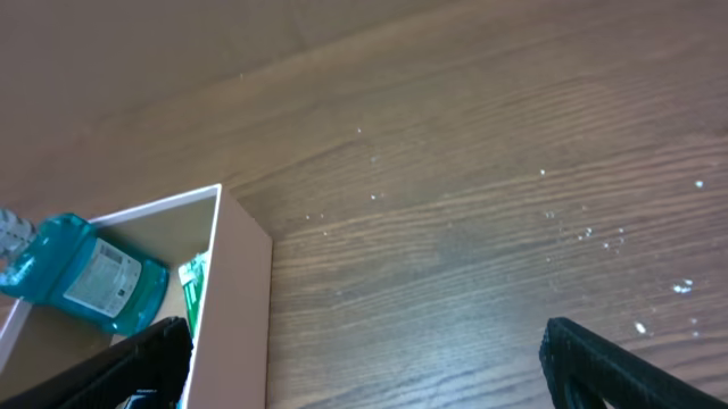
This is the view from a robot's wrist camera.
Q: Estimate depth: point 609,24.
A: 45.4 centimeters
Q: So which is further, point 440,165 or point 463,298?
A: point 440,165
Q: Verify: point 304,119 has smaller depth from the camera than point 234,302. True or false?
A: false
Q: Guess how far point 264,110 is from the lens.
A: 55.7 centimeters
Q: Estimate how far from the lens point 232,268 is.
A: 30.6 centimeters
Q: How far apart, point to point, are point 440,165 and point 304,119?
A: 21.5 centimeters
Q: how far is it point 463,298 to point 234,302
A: 18.9 centimeters
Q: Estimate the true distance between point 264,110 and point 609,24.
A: 47.3 centimeters
